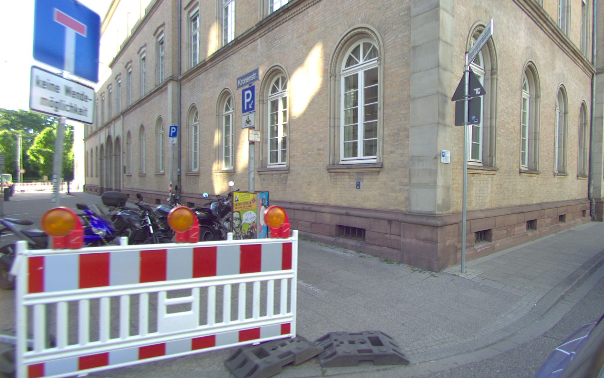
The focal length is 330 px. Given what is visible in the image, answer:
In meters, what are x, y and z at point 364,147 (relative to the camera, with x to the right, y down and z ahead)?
(1.47, -0.94, 7.72)

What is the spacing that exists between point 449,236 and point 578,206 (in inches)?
370

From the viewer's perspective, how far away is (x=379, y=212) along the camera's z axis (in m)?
6.49

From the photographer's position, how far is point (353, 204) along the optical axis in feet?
23.2

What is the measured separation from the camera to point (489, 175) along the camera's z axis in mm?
7001

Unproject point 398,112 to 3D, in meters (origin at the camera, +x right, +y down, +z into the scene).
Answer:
(1.84, -1.39, 6.19)

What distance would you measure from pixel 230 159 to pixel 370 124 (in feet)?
18.6

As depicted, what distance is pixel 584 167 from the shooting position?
1306cm

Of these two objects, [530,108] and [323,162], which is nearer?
[323,162]

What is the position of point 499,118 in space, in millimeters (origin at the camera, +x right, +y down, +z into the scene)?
(4341, -1497, 7182)

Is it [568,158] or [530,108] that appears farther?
[568,158]

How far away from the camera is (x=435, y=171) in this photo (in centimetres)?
554

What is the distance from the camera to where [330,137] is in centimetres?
757

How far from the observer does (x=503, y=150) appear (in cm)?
743

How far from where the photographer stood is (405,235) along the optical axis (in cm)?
593

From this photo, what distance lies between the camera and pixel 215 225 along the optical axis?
599cm

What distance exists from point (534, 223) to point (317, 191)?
20.4ft

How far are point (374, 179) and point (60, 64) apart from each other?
17.6 ft

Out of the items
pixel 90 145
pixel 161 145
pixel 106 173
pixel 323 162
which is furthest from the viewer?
pixel 90 145

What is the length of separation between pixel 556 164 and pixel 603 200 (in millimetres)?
5397

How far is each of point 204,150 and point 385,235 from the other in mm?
8905

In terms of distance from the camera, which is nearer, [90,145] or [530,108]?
[530,108]

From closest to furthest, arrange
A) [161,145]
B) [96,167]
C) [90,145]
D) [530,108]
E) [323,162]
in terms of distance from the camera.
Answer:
1. [323,162]
2. [530,108]
3. [161,145]
4. [96,167]
5. [90,145]
